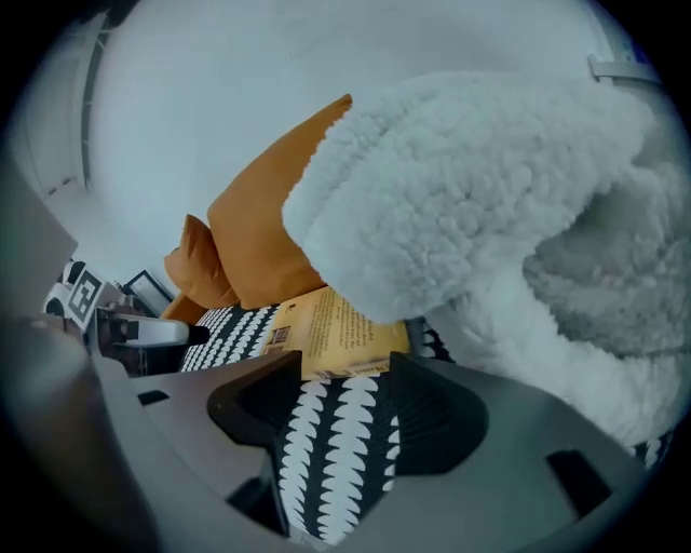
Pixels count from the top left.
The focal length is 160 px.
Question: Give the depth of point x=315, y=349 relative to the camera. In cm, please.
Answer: 20 centimetres

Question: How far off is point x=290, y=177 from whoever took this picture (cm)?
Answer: 27 centimetres

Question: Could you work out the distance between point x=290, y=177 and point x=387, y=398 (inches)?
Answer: 14 inches

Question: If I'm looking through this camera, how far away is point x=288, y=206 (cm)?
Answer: 12 centimetres

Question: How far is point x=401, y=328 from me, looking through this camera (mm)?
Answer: 173 millimetres

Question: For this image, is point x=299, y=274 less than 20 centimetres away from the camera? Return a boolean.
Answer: False

